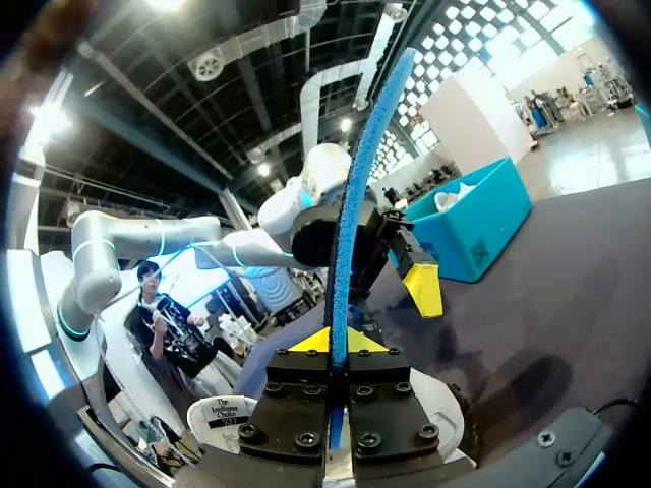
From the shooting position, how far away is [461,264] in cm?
34.1

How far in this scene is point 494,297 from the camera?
257 mm

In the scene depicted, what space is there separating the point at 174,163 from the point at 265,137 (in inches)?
106.75

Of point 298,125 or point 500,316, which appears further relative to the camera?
point 298,125

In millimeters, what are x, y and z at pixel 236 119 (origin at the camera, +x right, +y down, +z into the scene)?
(-2538, -3208, 4095)

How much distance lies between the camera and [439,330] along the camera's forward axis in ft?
0.941

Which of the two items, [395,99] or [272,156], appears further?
[272,156]

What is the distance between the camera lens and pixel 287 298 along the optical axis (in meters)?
3.234

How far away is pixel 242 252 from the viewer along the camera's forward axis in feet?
1.621

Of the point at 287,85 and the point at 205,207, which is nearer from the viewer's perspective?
the point at 287,85

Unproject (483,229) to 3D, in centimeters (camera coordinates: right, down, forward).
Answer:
(26.2, -3.8, 32.6)

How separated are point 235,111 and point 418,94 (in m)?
5.189

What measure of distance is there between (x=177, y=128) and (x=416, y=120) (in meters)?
6.816

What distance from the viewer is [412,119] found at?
19.555ft

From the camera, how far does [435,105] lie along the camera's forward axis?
14.438ft

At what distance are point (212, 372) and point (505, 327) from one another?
166.4 cm

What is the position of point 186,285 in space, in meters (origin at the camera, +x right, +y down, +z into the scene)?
(-1.496, 0.343, 1.683)

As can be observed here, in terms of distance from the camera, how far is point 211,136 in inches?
159.09

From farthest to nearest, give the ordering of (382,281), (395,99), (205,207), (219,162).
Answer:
1. (205,207)
2. (219,162)
3. (382,281)
4. (395,99)

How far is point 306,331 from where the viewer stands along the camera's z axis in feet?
2.134

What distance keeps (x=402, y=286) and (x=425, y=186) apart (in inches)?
266.16

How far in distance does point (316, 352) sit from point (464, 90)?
19.150ft

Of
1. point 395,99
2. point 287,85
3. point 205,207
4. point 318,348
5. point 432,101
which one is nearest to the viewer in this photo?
point 395,99
